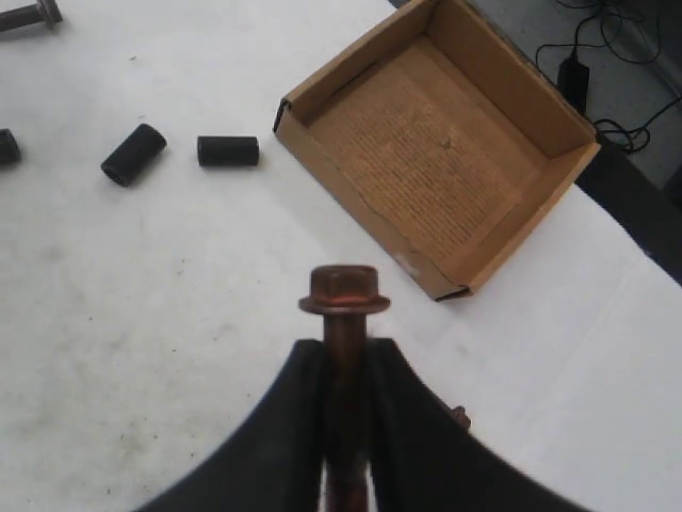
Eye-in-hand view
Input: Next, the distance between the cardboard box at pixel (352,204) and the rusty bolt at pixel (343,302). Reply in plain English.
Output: Just about 21 cm.
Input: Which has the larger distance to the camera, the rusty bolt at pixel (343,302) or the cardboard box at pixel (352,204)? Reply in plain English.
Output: The cardboard box is the more distant one.
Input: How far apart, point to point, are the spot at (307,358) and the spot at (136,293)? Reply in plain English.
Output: The distance is about 20 cm.
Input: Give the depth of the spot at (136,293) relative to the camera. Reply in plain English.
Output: Approximately 28 cm.
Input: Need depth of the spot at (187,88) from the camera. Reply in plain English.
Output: That's 32 cm.
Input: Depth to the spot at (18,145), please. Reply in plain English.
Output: 28 cm.
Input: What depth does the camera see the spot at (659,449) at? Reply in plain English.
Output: Roughly 34 cm.
